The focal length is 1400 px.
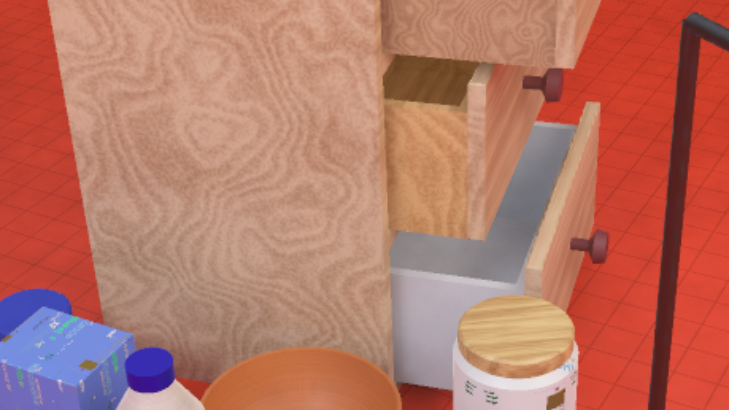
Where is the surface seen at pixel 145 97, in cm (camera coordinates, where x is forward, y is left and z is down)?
(97.1, 15.2, -7.4)

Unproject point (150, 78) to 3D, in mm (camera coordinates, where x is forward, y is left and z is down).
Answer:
(962, 147, -87)

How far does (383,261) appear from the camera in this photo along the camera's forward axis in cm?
98.3

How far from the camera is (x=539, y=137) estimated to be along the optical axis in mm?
1202

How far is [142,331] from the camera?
3.564ft

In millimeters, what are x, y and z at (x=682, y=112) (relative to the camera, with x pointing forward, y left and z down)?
(541, -122, -36)

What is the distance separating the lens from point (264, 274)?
3.349 feet

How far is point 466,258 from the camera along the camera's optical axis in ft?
3.939

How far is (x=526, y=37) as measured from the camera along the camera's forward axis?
0.887 metres

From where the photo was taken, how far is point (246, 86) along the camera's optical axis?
942mm

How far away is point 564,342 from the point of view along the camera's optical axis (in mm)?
907

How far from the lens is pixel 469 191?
3.136ft

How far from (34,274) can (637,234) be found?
0.538 meters
